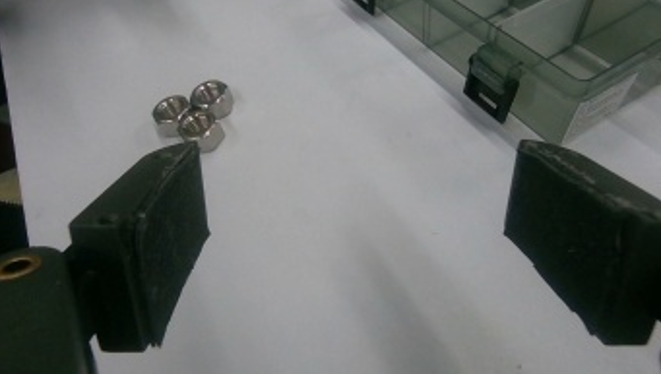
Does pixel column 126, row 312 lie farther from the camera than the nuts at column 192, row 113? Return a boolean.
False
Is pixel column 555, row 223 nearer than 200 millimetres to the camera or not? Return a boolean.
True
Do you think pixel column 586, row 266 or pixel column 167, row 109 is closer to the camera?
Pixel column 586, row 266
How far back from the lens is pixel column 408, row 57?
244 millimetres
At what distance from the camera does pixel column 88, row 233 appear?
66 millimetres
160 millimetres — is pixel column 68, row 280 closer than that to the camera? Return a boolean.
True
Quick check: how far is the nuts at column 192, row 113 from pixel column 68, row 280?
174 millimetres
